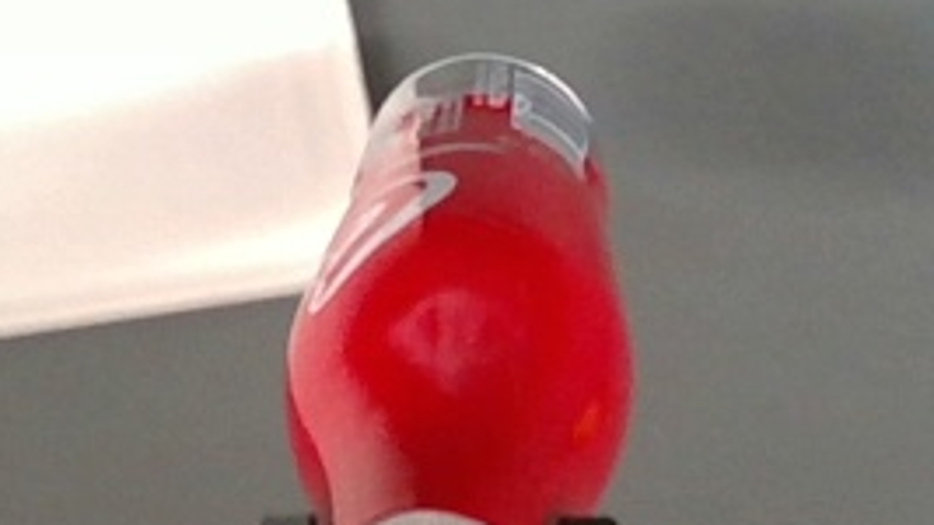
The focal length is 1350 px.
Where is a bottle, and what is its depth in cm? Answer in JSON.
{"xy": [460, 372], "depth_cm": 17.0}
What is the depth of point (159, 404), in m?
0.445
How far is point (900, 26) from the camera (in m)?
0.407
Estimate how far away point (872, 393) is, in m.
0.452
